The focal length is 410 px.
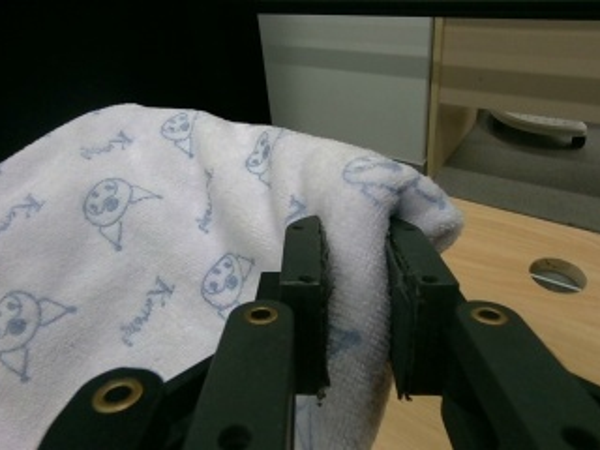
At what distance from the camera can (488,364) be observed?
5.7cm

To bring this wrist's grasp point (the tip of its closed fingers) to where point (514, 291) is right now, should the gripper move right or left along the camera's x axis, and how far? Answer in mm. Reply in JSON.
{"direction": "right", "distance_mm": 191}

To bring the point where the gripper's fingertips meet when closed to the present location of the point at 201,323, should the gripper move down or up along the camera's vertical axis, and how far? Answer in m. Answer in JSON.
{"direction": "down", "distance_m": 0.023}

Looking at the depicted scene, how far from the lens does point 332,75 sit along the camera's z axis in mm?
1531

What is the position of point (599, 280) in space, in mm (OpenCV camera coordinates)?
(285, 53, 375)

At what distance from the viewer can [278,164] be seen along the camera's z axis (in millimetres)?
147

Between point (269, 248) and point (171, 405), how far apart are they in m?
0.063

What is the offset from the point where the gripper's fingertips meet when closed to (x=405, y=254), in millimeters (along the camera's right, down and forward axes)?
(10, 0, -26)

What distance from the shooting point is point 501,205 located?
4.606 feet

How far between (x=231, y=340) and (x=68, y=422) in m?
0.023

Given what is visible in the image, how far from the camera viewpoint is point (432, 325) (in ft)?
0.250

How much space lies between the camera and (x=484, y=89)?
1.295 metres

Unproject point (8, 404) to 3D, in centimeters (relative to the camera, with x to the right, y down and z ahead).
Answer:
(-9.1, 5.6, 13.0)

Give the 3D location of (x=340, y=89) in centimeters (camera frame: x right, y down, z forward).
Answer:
(15.5, -51.8, 154.6)

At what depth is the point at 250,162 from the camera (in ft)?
0.529

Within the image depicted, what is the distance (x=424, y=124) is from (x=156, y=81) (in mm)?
904

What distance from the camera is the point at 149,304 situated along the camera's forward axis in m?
0.137

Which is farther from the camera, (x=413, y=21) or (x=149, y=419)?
(x=413, y=21)

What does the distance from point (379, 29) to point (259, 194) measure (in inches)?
54.49

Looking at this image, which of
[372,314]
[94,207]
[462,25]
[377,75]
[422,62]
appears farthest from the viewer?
[377,75]

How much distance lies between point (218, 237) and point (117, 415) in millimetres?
90

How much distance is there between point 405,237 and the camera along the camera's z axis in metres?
0.094

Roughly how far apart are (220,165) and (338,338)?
97 millimetres

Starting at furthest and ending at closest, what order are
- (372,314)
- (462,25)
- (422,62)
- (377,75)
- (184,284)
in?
1. (377,75)
2. (422,62)
3. (462,25)
4. (184,284)
5. (372,314)

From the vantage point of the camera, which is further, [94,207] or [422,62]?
[422,62]

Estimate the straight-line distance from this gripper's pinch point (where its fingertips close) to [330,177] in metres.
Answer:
0.020

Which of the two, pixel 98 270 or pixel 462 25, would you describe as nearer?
pixel 98 270
